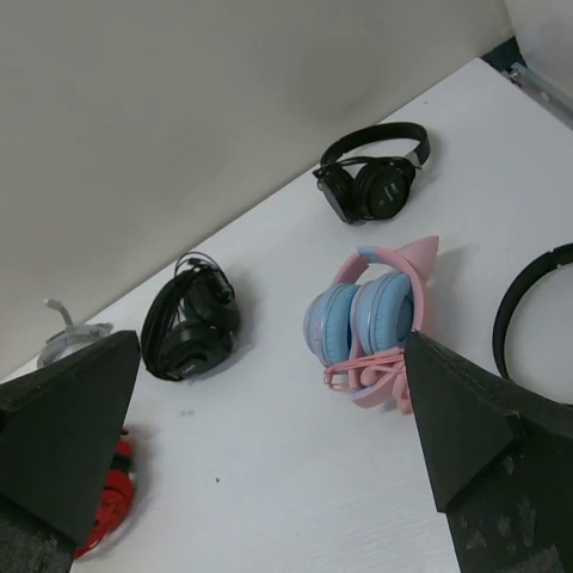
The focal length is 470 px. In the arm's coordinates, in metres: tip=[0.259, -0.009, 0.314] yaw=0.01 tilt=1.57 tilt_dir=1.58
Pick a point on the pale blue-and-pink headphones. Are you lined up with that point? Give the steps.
Pale blue-and-pink headphones: at (357, 325)
Going straight down, the gripper lands at: (517, 529)
Error right in the picture ≈ -0.077 m
Error up in the picture ≈ 0.171 m
Picture right, in the arm's axes = (cos(yaw), sin(yaw)) = (cos(0.01), sin(0.01)) = (1.000, 0.010)
Picture up, in the arm's axes = (-sin(yaw), cos(yaw)) = (-0.010, 1.000)
Move = error right · picture right + error up · picture up = -0.077 · (1.000, 0.010) + 0.171 · (-0.010, 1.000) = (-0.079, 0.170) m
Goal = tip + move = (0.259, -0.009) + (-0.079, 0.170) = (0.180, 0.161) m
Length of the move = √((-0.079)² + 0.170²) = 0.187 m
Lined up (within 0.02 m)? 0.187 ≥ 0.02, so no
